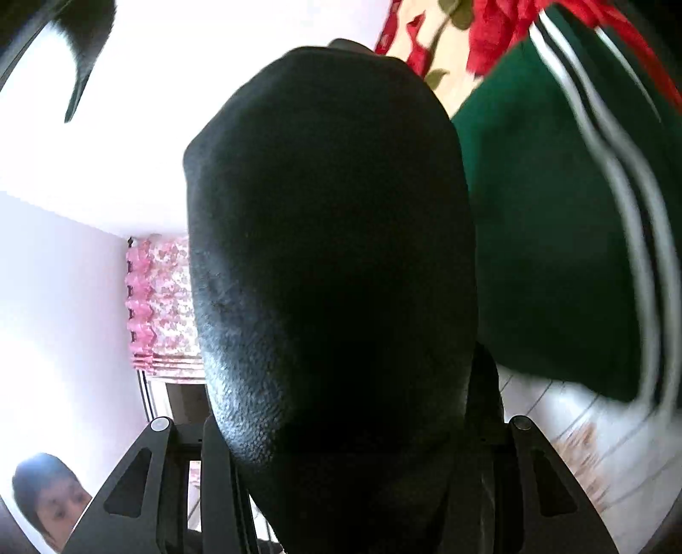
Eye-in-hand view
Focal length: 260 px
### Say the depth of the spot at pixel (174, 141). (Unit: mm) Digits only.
845

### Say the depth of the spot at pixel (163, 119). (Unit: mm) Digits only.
681

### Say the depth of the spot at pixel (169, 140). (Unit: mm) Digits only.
830

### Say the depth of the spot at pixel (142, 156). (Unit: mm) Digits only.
851

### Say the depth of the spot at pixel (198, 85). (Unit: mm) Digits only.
581

